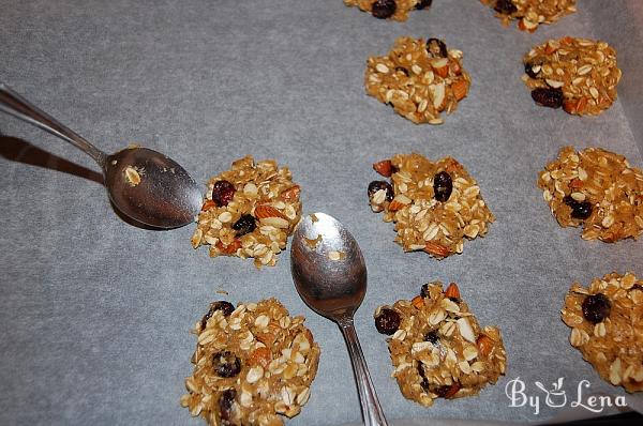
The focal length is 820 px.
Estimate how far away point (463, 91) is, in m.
0.441
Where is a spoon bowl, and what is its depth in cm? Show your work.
Pixel: (326, 272)
Edge pixels: (312, 215), (342, 316)
Apparent size = √((342 − 312)² + (316 − 215)²) = 105 px
Physical size ≈ 5.0 cm
Depth = focal length × physical size / apparent size = 820 × 5.0 / 105 = 39.0 cm
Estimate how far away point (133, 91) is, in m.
0.438
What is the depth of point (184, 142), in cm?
42.8
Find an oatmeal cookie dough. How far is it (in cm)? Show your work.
Pixel: (439, 346)
Edge pixels: (379, 306), (494, 382)
Apparent size = √((494 − 379)² + (382 − 306)²) = 138 px
Physical size ≈ 6.3 cm
Depth = focal length × physical size / apparent size = 820 × 6.3 / 138 = 37.4 cm
